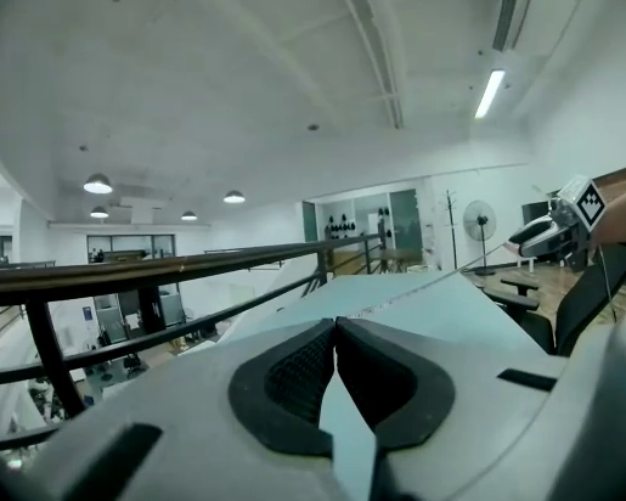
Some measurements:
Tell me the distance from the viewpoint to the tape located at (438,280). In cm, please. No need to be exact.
Around 85 cm
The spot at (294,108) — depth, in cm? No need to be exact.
Around 274 cm
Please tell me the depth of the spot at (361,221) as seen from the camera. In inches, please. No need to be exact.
Around 200 in
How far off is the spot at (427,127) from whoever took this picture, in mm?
Around 2838 mm
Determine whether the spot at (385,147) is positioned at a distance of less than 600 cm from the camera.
Yes
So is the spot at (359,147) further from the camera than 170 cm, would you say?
Yes
